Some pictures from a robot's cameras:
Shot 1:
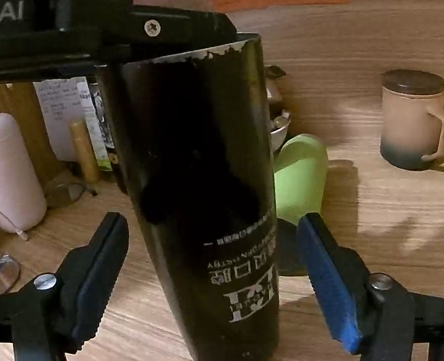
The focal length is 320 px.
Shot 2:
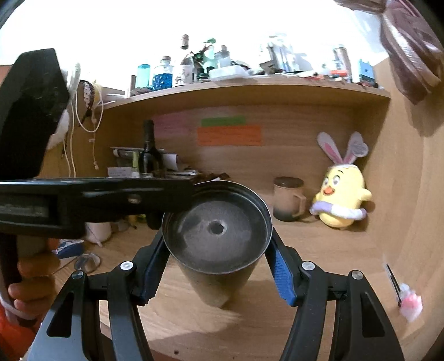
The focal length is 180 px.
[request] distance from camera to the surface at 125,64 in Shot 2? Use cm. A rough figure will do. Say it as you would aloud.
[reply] Fifty-seven centimetres
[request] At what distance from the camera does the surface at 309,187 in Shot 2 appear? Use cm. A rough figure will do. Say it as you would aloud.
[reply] Fifty-four centimetres
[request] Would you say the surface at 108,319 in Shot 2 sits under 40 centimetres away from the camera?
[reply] Yes
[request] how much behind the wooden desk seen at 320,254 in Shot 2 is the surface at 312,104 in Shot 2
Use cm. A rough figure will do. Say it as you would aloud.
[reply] Fourteen centimetres
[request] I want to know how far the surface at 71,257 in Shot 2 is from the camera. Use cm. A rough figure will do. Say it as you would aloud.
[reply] Twenty-eight centimetres
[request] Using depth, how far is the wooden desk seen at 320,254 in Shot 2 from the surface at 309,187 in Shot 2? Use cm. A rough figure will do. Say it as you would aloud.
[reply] Twenty-six centimetres
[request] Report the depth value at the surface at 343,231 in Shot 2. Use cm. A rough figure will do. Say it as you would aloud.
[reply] Forty centimetres
